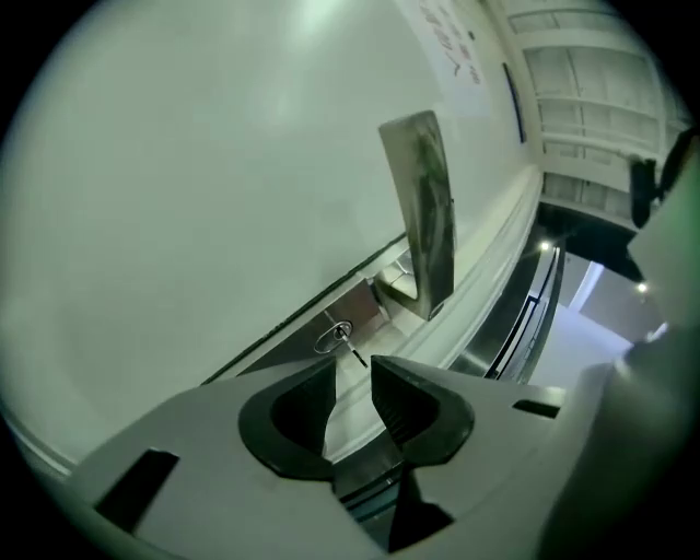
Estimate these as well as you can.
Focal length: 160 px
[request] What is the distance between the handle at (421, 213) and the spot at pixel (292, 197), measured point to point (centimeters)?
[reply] 7.4 cm
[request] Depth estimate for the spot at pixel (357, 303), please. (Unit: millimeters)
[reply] 131 mm
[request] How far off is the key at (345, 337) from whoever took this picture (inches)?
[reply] 5.4 in
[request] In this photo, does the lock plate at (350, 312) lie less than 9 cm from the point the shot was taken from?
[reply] no
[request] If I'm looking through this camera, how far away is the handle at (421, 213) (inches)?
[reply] 2.7 in
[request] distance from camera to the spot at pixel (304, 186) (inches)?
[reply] 3.7 in
